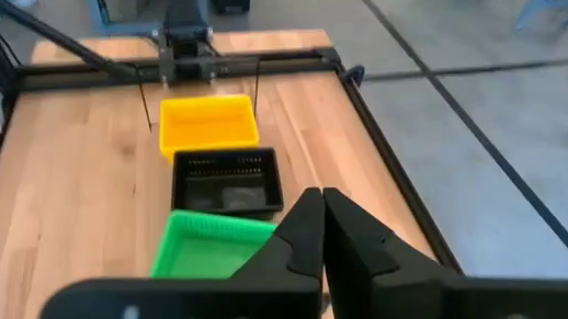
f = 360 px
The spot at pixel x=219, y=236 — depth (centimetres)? About 51.8 cm.
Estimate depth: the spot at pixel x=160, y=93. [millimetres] About 780 mm.
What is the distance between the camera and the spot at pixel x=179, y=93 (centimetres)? About 78.7 cm.
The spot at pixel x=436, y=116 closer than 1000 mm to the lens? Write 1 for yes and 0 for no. 0
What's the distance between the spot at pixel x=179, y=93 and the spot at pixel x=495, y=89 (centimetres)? About 217.3 cm.
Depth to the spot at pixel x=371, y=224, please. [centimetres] About 8.1 cm.
